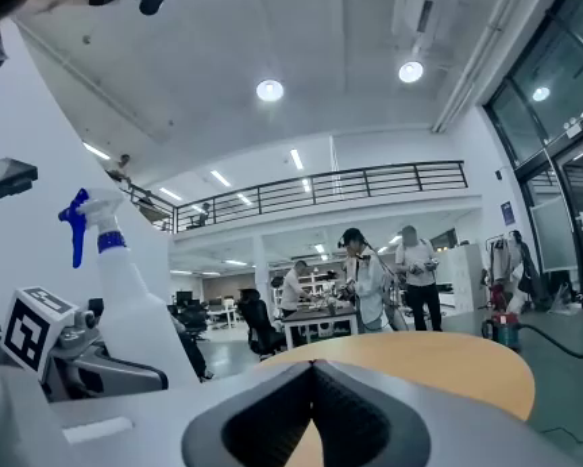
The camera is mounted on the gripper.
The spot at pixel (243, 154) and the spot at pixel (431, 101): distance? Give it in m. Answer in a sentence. My estimate is 4.13 m.
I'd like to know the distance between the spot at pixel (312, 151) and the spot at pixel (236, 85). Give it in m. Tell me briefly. About 1.98 m, straight-line.
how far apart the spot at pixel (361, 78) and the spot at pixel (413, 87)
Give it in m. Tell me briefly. Looks like 1.10 m.
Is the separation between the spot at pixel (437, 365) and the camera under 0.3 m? Nope
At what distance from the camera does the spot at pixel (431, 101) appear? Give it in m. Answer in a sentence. It's 3.43 m away.
